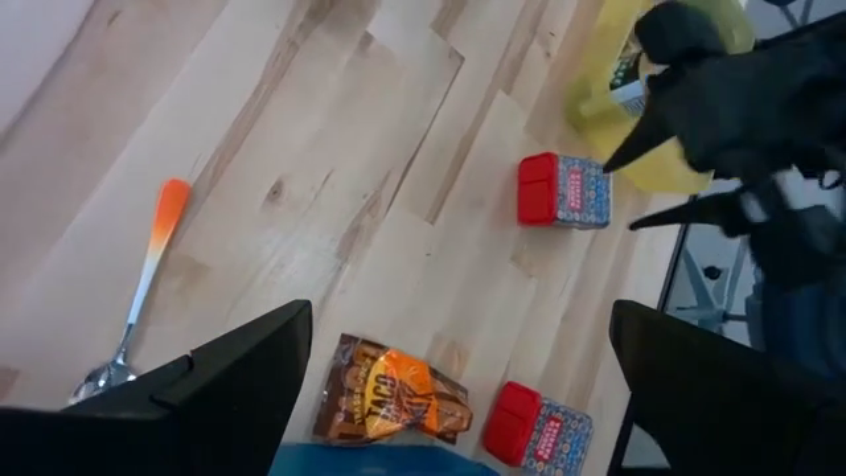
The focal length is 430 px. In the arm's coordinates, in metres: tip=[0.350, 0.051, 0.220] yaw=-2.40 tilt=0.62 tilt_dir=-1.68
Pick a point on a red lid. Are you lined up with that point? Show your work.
Red lid: at (516, 411)
Where the gripper would land, going straight down: (290, 280)
Gap right in the picture ≈ 0.189 m
Gap up in the picture ≈ -0.118 m
Picture right, in the arm's axes = (cos(yaw), sin(yaw)) = (cos(-2.40), sin(-2.40)) = (-0.737, -0.675)
Picture up, in the arm's axes = (-sin(yaw), cos(yaw)) = (0.675, -0.737)
Move = gap right · picture right + gap up · picture up = 0.189 · (-0.737, -0.675) + (-0.118) · (0.675, -0.737) = (-0.219, -0.041) m
Target = tip + move = (0.350, 0.051) + (-0.219, -0.041) = (0.131, 0.010) m
Length of the move = √((-0.219)² + (-0.041)²) = 0.223 m
Lined up (within 0.02 m)? 0.223 ≥ 0.02, so no
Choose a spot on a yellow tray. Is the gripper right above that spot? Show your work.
Yellow tray: at (658, 172)
Where the gripper would land, going straight down: (290, 280)
Gap right in the picture ≈ 0.377 m
Gap up in the picture ≈ 0.109 m
Picture right, in the arm's axes = (cos(yaw), sin(yaw)) = (cos(-2.40), sin(-2.40)) = (-0.737, -0.675)
Picture up, in the arm's axes = (-sin(yaw), cos(yaw)) = (0.675, -0.737)
Move = gap right · picture right + gap up · picture up = 0.377 · (-0.737, -0.675) + 0.109 · (0.675, -0.737) = (-0.204, -0.335) m
Target = tip + move = (0.350, 0.051) + (-0.204, -0.335) = (0.146, -0.284) m
Length of the move = √((-0.204)² + (-0.335)²) = 0.392 m
Lined up (within 0.02 m)? 0.392 ≥ 0.02, so no
